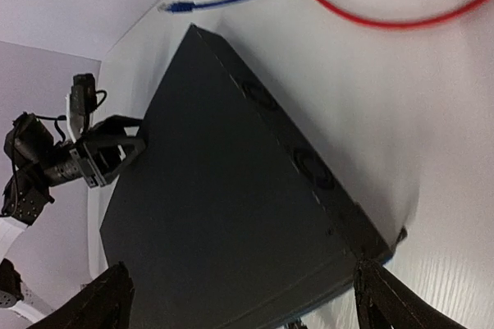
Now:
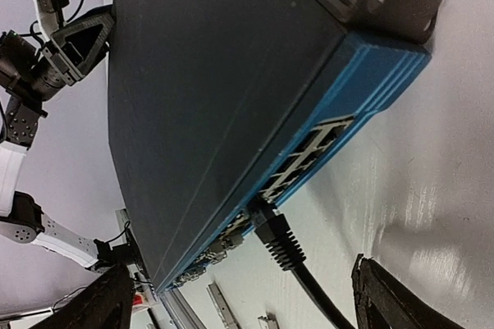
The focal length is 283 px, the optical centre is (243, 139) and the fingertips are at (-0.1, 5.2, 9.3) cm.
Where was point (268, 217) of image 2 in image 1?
[299, 327]
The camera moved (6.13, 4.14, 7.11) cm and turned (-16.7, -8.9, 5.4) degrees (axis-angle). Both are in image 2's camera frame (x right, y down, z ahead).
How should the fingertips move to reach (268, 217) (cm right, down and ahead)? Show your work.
Same point in image 1: (299, 327)
Lens distortion: too large to triangulate
Depth ≈ 10.6 cm
Right of the camera = (x − centre x) × depth / focal length = (268 − 243) × 10.6 / 283 = 0.9 cm
Down from the camera = (y − centre y) × depth / focal length = (217 − 139) × 10.6 / 283 = 2.9 cm
From the fingertips = (right, down, depth) − fingertips = (0.9, 2.9, 10.6) − (-0.1, 5.2, 9.3) = (1.0, -2.3, 1.3) cm
Between the fingers? no
